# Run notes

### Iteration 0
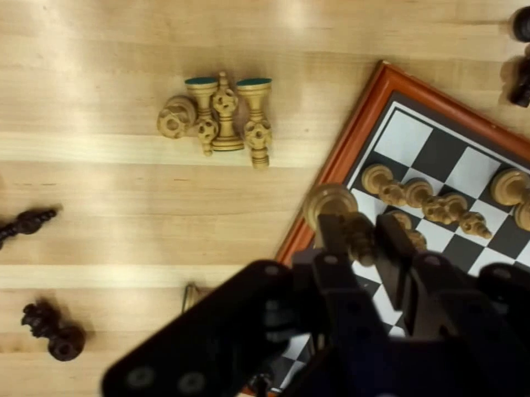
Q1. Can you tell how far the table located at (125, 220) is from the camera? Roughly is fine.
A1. around 39 cm

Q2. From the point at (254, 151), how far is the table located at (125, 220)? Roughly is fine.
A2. around 14 cm


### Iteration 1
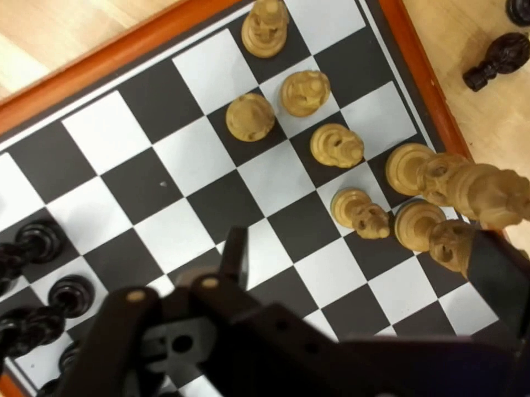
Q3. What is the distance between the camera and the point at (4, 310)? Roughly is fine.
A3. around 28 cm

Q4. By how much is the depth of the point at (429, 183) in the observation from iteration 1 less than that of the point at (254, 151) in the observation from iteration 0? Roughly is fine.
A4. 14 cm

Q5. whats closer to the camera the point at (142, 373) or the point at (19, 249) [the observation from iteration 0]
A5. the point at (142, 373)

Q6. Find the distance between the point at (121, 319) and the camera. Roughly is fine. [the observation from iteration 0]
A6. around 43 cm

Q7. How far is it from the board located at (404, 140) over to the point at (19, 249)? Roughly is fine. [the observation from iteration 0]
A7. around 38 cm

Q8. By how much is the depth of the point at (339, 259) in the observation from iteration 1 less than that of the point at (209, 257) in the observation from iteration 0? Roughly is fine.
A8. 13 cm

